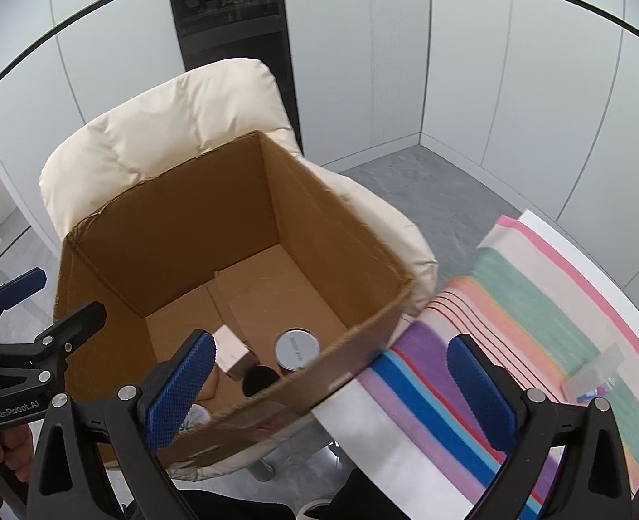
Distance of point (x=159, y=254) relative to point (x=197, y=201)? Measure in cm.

9.8 centimetres

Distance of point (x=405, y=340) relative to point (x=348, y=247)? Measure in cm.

14.9 centimetres

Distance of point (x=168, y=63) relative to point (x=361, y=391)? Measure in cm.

97.5 centimetres

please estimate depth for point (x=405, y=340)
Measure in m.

0.326 metres

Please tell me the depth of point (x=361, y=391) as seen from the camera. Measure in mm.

293 millimetres

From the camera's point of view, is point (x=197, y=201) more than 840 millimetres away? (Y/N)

N

